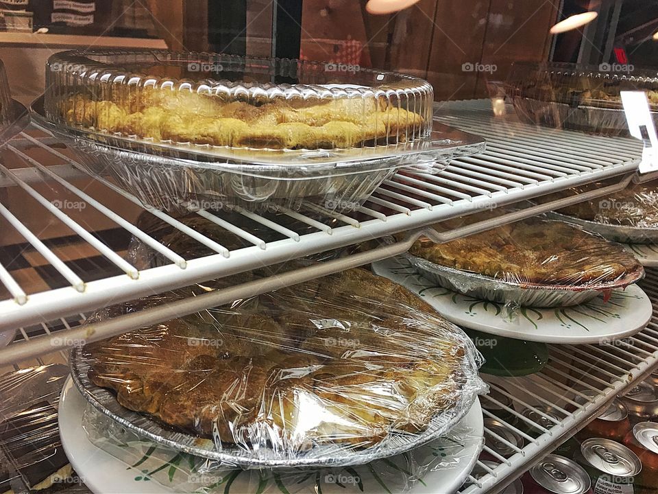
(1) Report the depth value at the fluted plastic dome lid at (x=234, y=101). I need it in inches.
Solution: 22.5in
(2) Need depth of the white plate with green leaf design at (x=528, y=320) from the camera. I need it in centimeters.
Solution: 74.4cm
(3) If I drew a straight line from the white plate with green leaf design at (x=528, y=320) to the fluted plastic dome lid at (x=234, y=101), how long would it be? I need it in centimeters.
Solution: 33.1cm
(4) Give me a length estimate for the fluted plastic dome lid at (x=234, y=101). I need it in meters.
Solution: 0.256m
